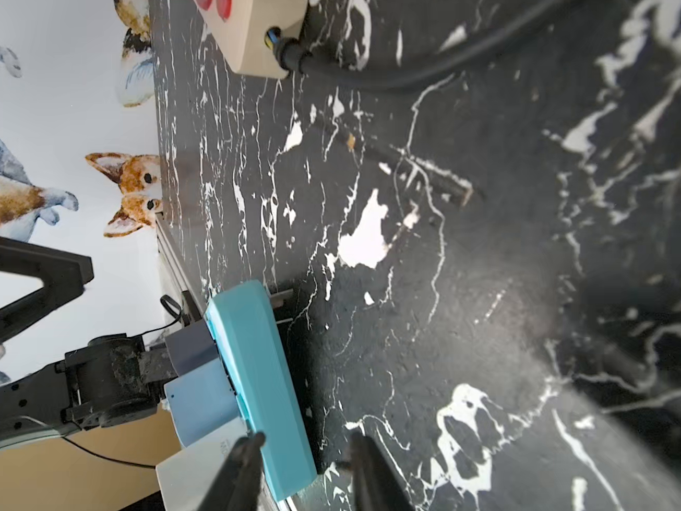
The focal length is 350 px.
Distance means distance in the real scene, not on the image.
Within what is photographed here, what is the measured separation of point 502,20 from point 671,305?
76mm

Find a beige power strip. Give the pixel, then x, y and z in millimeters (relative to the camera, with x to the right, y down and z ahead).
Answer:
(253, 18), at (-40, -100, 155)

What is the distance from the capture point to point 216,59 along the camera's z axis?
0.878ft

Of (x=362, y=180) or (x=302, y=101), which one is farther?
(x=302, y=101)

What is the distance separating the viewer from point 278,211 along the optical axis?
0.224 m

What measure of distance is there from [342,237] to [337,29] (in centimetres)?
8.6

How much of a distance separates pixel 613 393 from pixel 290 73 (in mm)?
180

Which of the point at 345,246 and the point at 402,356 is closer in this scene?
the point at 402,356

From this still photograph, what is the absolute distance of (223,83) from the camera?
0.265 m

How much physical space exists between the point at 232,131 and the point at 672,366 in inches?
10.35

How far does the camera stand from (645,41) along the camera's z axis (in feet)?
0.259

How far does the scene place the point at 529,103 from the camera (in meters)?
0.098

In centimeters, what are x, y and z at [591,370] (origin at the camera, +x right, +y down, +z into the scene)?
(6.4, 2.7, 9.7)

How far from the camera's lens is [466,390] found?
5.11 inches

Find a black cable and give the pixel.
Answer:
[443,66]

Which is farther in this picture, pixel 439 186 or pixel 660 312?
pixel 439 186

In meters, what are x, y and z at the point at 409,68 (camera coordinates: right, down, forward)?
(0.022, -0.058, 0.120)

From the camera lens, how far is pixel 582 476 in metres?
0.103

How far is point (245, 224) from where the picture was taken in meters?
0.274
